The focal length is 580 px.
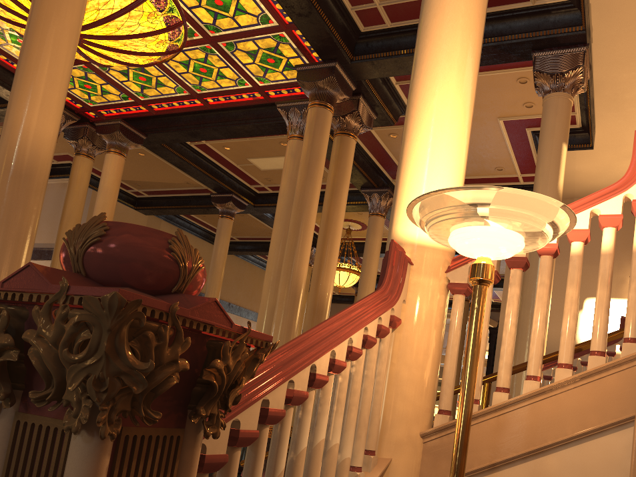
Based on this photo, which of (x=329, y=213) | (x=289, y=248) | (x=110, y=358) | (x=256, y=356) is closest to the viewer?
(x=110, y=358)

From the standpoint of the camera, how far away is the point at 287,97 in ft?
33.3

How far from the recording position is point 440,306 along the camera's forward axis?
8.98 feet

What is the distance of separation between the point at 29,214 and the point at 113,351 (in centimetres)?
391

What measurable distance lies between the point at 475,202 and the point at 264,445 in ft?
3.22

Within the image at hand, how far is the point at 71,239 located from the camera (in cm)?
120

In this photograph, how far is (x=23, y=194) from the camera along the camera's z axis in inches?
176

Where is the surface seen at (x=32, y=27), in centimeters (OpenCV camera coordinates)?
(-209, -150, 478)

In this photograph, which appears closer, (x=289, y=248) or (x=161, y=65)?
(x=289, y=248)

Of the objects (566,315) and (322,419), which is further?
(566,315)

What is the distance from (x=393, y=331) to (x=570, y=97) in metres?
5.74

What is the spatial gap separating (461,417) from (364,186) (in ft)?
35.6

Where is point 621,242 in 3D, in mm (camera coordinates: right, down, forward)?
(6192, 49, 11547)

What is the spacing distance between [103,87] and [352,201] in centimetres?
552

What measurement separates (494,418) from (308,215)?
581cm

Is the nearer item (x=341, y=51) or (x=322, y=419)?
(x=322, y=419)

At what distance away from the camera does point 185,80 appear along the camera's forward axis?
1025 cm

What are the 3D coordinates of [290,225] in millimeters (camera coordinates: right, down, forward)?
(-371, -157, 8099)

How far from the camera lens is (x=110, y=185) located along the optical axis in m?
11.3

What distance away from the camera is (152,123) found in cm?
1178

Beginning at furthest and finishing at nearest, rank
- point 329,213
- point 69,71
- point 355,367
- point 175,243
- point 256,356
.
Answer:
point 329,213 → point 69,71 → point 355,367 → point 256,356 → point 175,243

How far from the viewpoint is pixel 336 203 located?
889 cm

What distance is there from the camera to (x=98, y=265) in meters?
1.17
